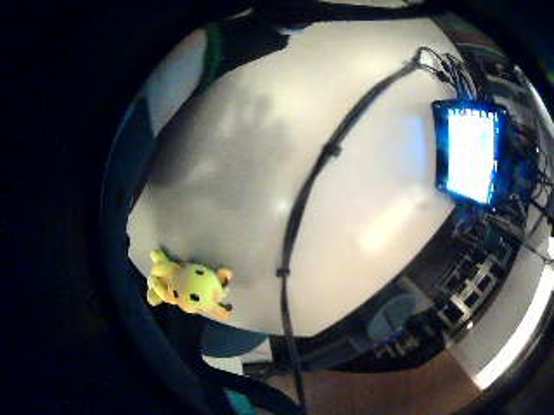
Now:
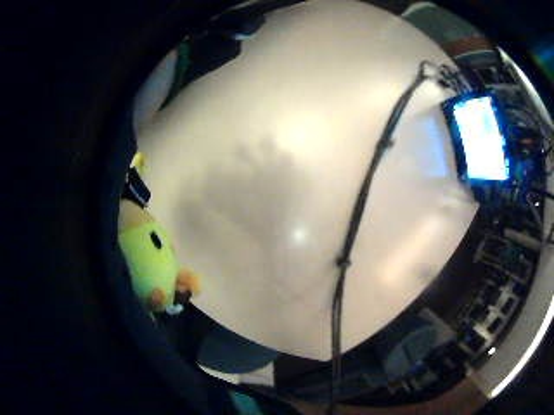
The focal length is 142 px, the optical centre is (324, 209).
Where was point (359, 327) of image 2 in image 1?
[330, 315]
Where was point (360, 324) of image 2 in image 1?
[331, 313]
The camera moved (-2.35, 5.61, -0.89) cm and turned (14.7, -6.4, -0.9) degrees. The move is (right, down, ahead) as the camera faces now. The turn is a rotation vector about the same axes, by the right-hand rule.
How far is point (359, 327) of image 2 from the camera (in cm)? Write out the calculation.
Same point in image 1: (330, 315)
Lens distortion: too large to triangulate
Depth ≈ 14.9 cm
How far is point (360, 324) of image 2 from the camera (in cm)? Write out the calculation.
Same point in image 1: (331, 313)
Lens distortion: too large to triangulate
Depth ≈ 14.9 cm
